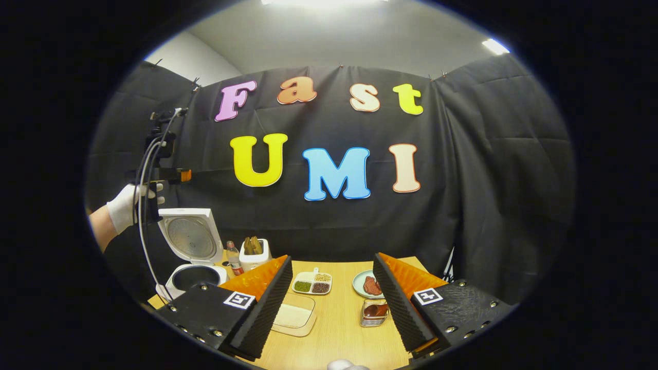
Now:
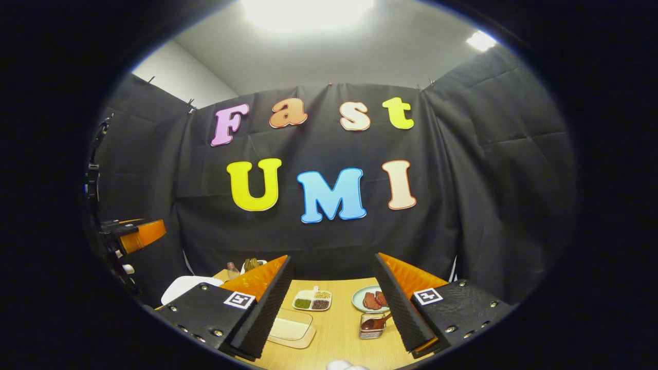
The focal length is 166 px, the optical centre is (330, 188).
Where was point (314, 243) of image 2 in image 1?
[316, 222]
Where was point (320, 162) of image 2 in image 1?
[326, 140]
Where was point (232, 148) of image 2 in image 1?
[236, 122]
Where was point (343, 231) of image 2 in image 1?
[346, 211]
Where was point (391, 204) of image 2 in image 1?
[396, 187]
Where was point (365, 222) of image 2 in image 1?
[368, 203]
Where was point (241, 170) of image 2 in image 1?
[245, 145]
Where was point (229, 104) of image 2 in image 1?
[235, 81]
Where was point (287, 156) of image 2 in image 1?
[293, 132]
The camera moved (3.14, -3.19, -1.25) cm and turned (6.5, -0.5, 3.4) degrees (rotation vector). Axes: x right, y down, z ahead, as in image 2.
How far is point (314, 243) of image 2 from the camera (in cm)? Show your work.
Same point in image 1: (316, 222)
Lens distortion: too large to triangulate
Depth by eye ≈ 84.0 cm
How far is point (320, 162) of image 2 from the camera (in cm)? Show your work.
Same point in image 1: (326, 140)
Lens distortion: too large to triangulate
Depth by eye ≈ 88.7 cm
